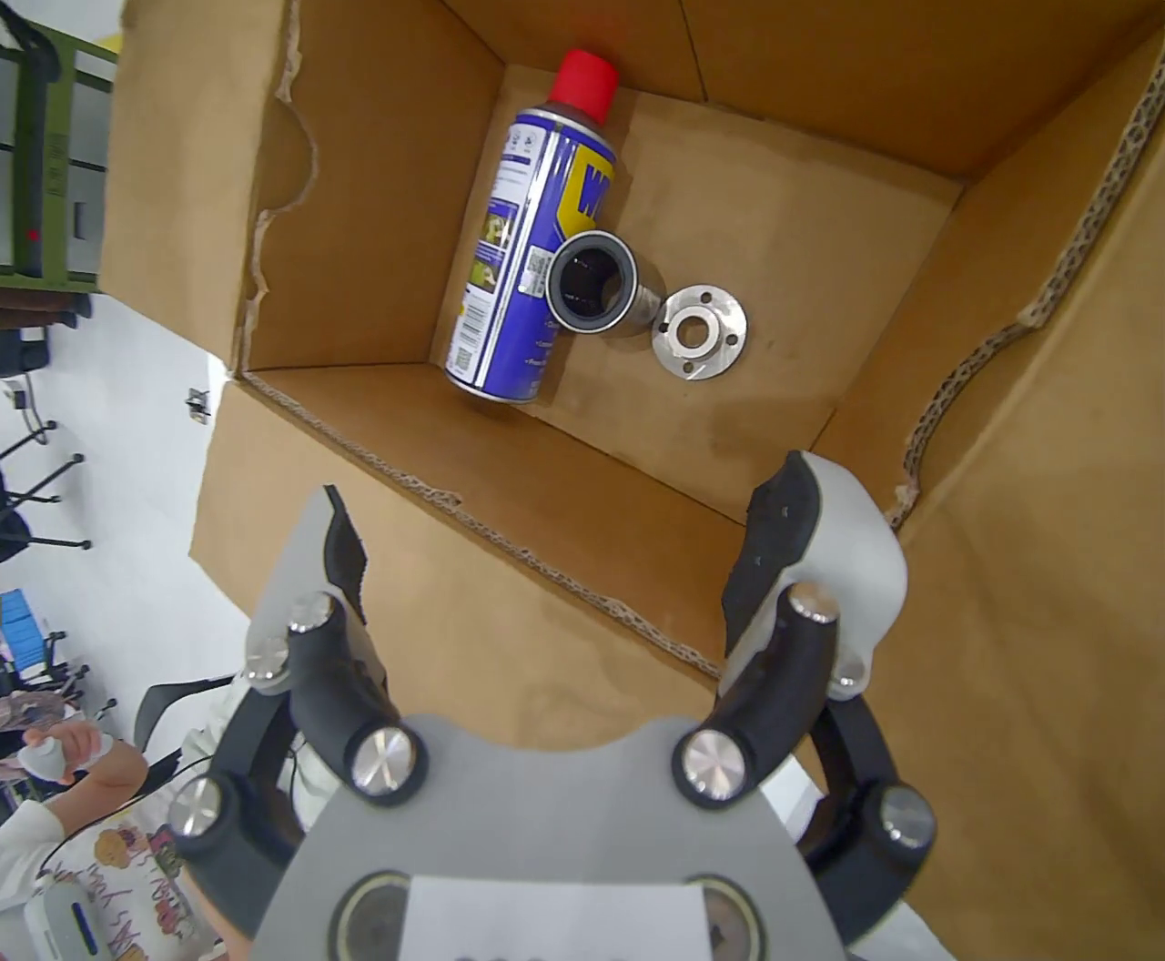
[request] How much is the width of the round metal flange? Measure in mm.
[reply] Maybe 58 mm.
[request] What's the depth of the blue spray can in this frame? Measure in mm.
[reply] I'd say 247 mm.
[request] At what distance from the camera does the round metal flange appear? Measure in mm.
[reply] Around 272 mm.
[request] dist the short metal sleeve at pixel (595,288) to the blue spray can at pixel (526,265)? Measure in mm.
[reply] They're about 42 mm apart.
